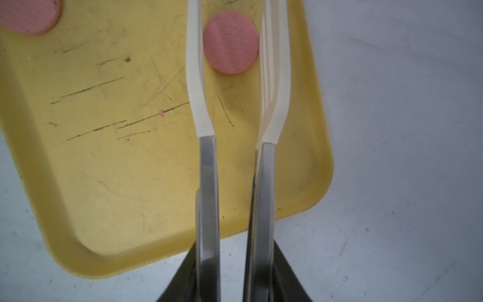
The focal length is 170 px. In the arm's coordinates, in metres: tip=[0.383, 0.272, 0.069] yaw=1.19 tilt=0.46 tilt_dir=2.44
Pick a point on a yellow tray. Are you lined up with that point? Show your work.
Yellow tray: at (106, 159)
Spot straight below the gripper: (227, 215)
Error right in the picture ≈ -0.092 m
Error up in the picture ≈ 0.043 m
Picture right, in the arm's axes = (cos(yaw), sin(yaw)) = (cos(1.19), sin(1.19)) = (0.372, 0.928)
Picture up, in the arm's axes = (-sin(yaw), cos(yaw)) = (-0.928, 0.372)
Move = error right * picture right + error up * picture up = -0.092 * (0.372, 0.928) + 0.043 * (-0.928, 0.372) = (-0.074, -0.069) m
Goal = tip + move = (0.383, 0.272) + (-0.074, -0.069) = (0.309, 0.203) m
Distance to move = sqrt((-0.074)^2 + (-0.069)^2) = 0.101 m
Lined up (within 0.02 m)? 0.101 >= 0.02, so no
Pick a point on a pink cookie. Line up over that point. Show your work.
Pink cookie: at (230, 35)
Spot straight below the gripper: (227, 215)
Error right in the picture ≈ 0.000 m
Error up in the picture ≈ 0.131 m
Picture right, in the arm's axes = (cos(yaw), sin(yaw)) = (cos(1.19), sin(1.19)) = (0.372, 0.928)
Picture up, in the arm's axes = (-sin(yaw), cos(yaw)) = (-0.928, 0.372)
Move = error right * picture right + error up * picture up = 0.000 * (0.372, 0.928) + 0.131 * (-0.928, 0.372) = (-0.122, 0.049) m
Goal = tip + move = (0.383, 0.272) + (-0.122, 0.049) = (0.261, 0.321) m
Distance to move = sqrt((-0.122)^2 + 0.049^2) = 0.131 m
Already lined up (within 0.02 m)? 0.131 >= 0.02, so no
